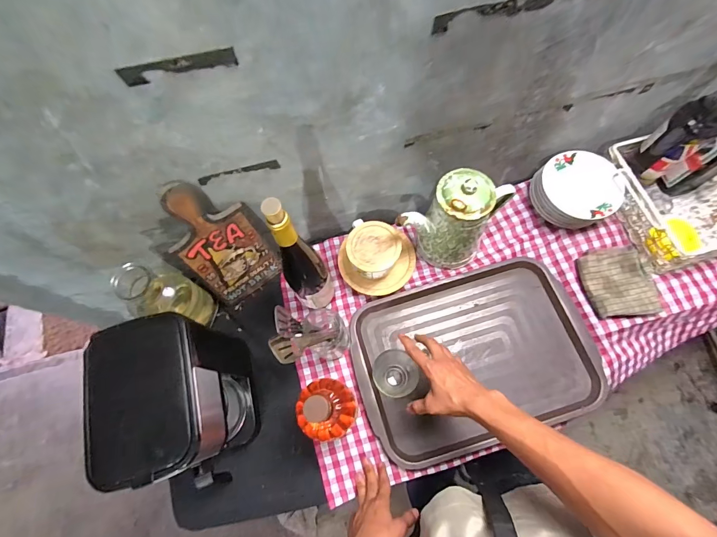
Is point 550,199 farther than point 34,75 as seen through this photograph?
Yes

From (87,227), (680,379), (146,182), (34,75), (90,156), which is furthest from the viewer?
(680,379)

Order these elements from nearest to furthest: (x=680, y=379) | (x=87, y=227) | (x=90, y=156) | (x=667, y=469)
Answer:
(x=90, y=156) → (x=87, y=227) → (x=667, y=469) → (x=680, y=379)

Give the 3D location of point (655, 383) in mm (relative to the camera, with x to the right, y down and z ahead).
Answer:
(1104, 429, 1314)

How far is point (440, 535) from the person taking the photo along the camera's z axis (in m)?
0.417

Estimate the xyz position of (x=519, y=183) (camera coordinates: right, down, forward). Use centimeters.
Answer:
(34.9, -18.4, 76.9)

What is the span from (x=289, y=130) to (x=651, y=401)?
1.522m

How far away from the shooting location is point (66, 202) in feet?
1.695

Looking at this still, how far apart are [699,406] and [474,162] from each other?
131.5cm

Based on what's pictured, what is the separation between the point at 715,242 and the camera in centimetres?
68.2

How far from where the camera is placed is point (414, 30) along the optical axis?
40.2 centimetres

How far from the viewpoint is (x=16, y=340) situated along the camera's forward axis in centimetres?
159.5

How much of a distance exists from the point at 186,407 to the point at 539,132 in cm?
70.1

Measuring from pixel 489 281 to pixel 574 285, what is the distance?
155 mm

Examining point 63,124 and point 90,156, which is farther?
point 90,156

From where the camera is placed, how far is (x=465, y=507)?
0.434 metres

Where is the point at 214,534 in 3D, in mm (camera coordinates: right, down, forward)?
(-453, 837, 1113)

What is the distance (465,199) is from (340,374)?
0.393m

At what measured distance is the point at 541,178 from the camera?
68.0cm

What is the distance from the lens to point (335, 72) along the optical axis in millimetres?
424

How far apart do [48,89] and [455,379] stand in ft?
1.917

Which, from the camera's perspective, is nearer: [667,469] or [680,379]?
[667,469]

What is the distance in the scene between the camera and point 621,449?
4.050 ft
